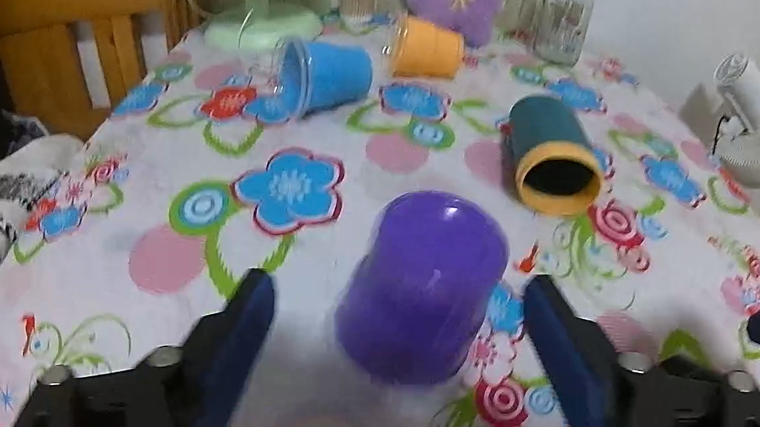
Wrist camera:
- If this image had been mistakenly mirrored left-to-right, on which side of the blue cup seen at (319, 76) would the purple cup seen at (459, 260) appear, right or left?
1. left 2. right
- 1. left
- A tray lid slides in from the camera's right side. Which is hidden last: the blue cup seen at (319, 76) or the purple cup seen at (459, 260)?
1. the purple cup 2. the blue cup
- 2. the blue cup
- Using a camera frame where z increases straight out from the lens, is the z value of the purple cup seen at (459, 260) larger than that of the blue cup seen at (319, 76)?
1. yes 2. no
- 2. no
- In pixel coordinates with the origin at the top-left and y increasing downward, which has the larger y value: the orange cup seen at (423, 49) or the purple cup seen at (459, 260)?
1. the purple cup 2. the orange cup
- 1. the purple cup
